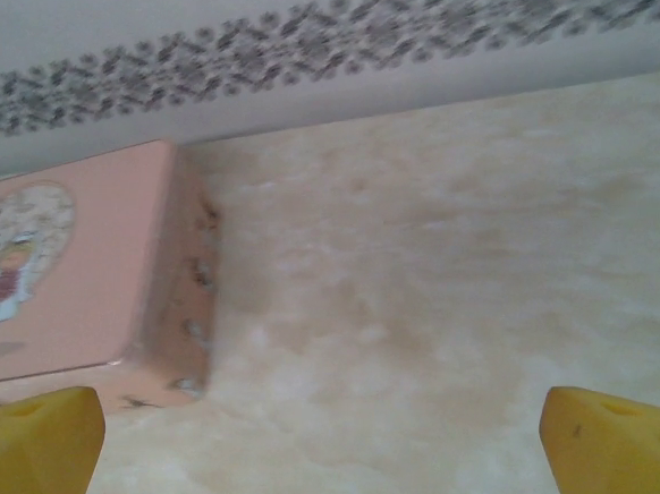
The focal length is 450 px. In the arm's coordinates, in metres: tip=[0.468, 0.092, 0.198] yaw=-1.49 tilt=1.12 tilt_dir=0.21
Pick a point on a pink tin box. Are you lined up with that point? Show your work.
Pink tin box: pixel (89, 256)
Where the gripper would land if it went straight down: below the image
Error right in the image ≈ -0.178 m
Error up in the image ≈ 0.136 m
Image right, in the arm's axes = (cos(yaw), sin(yaw)) = (cos(-1.49), sin(-1.49)) = (0.081, -0.997)
Image up, in the arm's axes = (-sin(yaw), cos(yaw)) = (0.997, 0.081)
Move = error right × image right + error up × image up = -0.178 × (0.081, -0.997) + 0.136 × (0.997, 0.081) = (0.121, 0.188) m
Goal = tip + move = (0.468, 0.092) + (0.121, 0.188) = (0.589, 0.280) m
Distance to move = √(0.121² + 0.188²) = 0.224 m
Lined up (within 0.02 m)? 0.224 ≥ 0.02, so no
